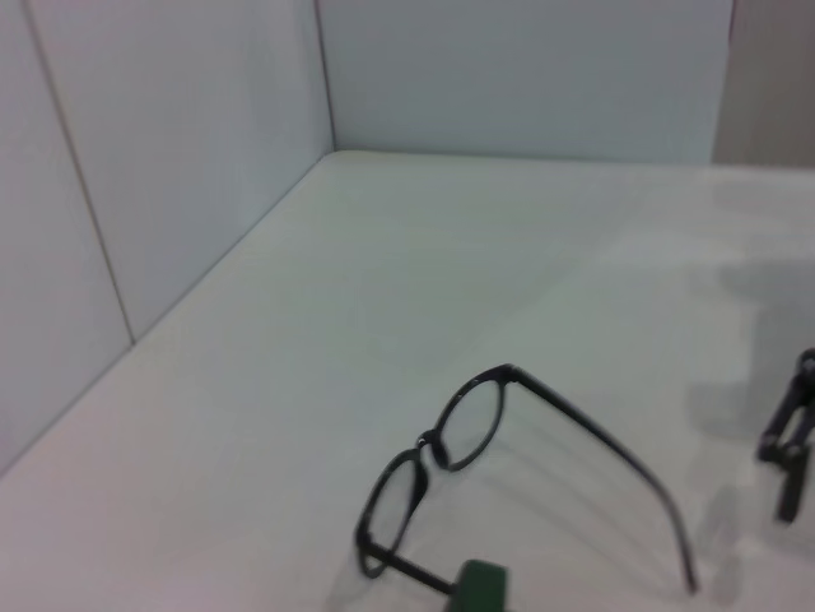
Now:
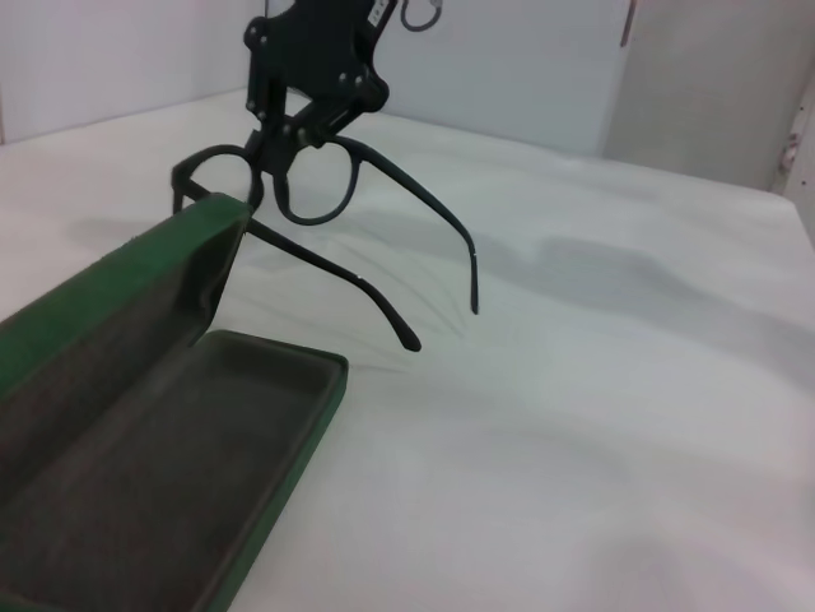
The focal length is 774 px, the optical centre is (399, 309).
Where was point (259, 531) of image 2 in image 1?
out of view
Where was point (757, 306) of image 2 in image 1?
out of view
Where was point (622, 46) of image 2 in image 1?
[728, 49]
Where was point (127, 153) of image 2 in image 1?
[254, 316]
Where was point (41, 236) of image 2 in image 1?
[228, 496]
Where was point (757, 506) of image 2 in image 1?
out of view
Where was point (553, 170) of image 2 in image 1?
[675, 204]
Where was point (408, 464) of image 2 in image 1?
out of view
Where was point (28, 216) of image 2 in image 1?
[203, 462]
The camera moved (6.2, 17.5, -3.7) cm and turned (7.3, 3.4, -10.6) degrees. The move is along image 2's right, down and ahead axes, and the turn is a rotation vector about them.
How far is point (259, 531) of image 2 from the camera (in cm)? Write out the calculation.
Same point in image 1: out of view, so can't triangulate
Depth by eye ≈ 24.9 cm
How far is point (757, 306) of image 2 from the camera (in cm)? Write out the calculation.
Same point in image 1: out of view, so can't triangulate
Depth by eye ≈ 49.7 cm
